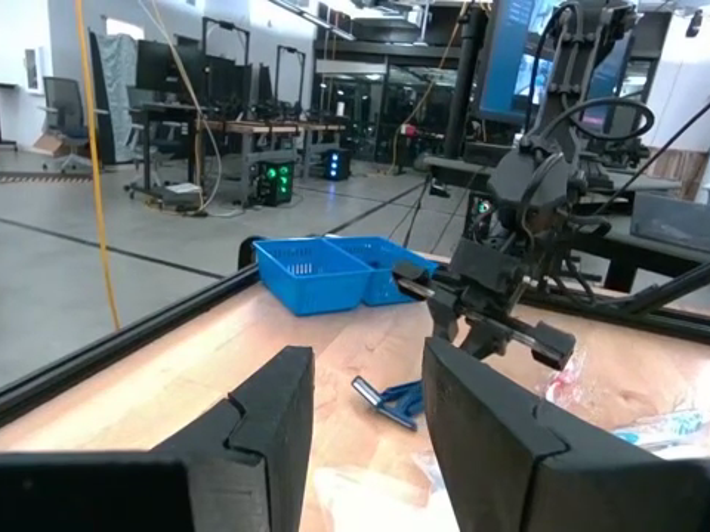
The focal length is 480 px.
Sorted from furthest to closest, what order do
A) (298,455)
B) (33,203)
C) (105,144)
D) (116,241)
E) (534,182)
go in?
(105,144)
(33,203)
(116,241)
(534,182)
(298,455)

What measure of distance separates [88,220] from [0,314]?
1.645 meters

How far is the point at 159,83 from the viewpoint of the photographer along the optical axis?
3951 millimetres

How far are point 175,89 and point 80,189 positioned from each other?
4.859 feet

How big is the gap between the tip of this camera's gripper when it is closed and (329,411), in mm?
319

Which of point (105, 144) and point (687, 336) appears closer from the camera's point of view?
point (687, 336)

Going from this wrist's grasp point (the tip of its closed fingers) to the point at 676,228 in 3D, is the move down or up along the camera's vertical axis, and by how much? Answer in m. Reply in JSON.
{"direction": "up", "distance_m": 0.101}

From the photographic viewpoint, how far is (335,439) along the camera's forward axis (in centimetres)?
37.4

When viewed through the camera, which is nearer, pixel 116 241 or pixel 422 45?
pixel 116 241

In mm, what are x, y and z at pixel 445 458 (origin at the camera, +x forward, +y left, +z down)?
(92, -17, 37)

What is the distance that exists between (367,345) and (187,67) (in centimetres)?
397.8

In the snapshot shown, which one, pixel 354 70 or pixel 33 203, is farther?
pixel 354 70

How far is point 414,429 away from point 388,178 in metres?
4.974

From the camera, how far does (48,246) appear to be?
9.971 ft

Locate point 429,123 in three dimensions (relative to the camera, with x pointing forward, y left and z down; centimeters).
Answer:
(479.8, -72.6, -140.8)

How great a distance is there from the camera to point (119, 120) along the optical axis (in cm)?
442.6

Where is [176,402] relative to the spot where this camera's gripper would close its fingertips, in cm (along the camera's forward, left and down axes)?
(28.0, 15.2, 9.4)

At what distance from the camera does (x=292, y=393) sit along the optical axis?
7.6 cm

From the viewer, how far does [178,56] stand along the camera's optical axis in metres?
3.747

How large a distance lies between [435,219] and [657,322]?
3396mm

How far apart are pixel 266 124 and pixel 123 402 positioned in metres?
3.966

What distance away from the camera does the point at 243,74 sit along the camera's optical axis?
4077 mm

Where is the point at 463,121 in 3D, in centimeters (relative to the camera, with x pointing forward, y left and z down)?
(104.6, -23.1, -30.9)

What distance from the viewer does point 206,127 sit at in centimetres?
394.7

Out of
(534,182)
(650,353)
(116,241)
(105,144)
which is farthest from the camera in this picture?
(105,144)

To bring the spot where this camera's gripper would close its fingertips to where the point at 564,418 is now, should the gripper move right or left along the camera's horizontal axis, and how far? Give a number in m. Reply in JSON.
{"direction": "right", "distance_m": 0.027}

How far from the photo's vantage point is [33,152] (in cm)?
496.0
